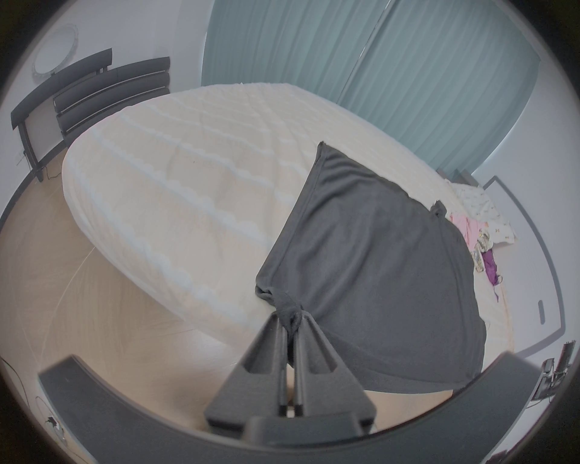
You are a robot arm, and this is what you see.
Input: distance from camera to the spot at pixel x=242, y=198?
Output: Close to 18.5 cm.
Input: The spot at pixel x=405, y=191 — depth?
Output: Depth: 35.7 cm.
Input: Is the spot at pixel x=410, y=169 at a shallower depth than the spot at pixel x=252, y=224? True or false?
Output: false
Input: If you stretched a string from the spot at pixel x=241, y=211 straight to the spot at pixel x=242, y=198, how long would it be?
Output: About 2.0 cm apart.
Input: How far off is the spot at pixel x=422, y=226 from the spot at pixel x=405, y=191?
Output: Around 11.0 cm.
